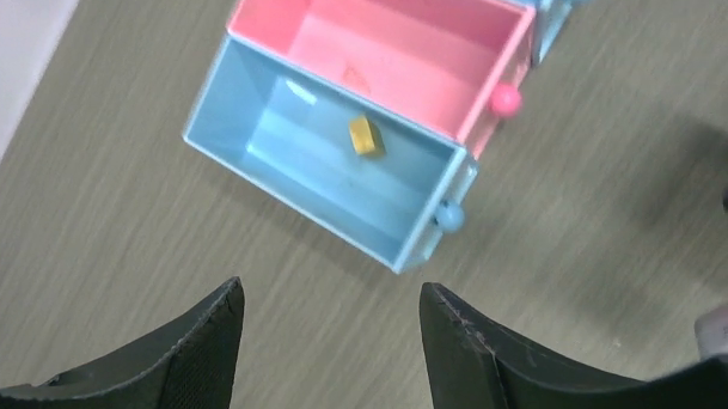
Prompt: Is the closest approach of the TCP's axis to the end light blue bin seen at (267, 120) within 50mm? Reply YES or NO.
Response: NO

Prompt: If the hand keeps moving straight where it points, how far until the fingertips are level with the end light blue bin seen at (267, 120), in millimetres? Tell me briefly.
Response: The end light blue bin seen at (267, 120): 215mm.

